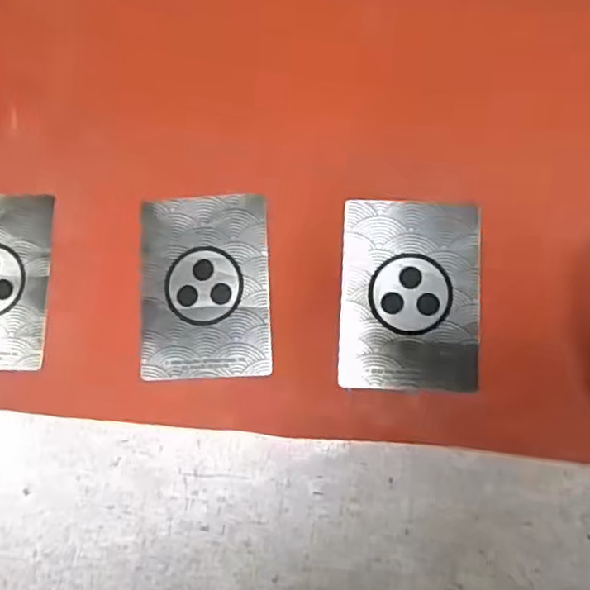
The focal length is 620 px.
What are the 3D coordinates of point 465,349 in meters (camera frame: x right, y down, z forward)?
(0.077, 0.024, 0.281)

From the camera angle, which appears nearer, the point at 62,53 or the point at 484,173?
the point at 484,173

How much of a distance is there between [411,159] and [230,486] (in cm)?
17.5

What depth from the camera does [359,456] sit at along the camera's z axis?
0.288 metres

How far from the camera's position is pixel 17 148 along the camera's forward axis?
1.043 feet

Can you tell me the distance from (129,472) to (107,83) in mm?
196

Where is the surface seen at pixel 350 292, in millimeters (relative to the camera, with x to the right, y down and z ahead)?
(26, -1, 290)

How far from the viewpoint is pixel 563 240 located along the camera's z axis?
27.8cm

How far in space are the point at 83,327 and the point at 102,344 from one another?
1.3 cm

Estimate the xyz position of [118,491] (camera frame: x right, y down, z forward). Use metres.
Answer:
(-0.084, 0.094, 0.297)

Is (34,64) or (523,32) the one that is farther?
(34,64)

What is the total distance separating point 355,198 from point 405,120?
43 mm

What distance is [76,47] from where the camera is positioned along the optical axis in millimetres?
320

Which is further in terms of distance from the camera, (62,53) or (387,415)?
(62,53)

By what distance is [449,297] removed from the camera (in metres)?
0.284

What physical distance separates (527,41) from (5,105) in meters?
0.260

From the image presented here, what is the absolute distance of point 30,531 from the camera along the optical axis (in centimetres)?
29.8

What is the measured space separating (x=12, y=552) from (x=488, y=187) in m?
0.283

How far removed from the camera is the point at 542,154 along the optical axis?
0.279m

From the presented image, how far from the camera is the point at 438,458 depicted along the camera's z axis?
0.284 meters

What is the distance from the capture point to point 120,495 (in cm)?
29.7
